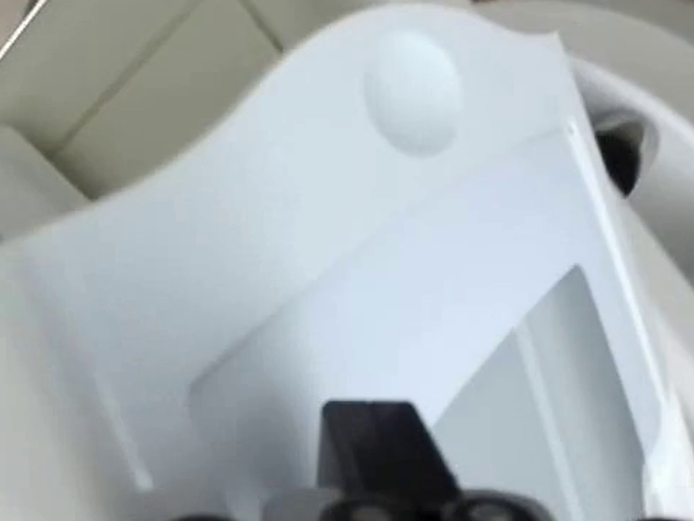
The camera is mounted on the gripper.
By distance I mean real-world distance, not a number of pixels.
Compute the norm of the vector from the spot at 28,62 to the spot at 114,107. 5.0 cm
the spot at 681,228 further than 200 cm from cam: no
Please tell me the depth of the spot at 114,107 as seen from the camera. 47.6 cm
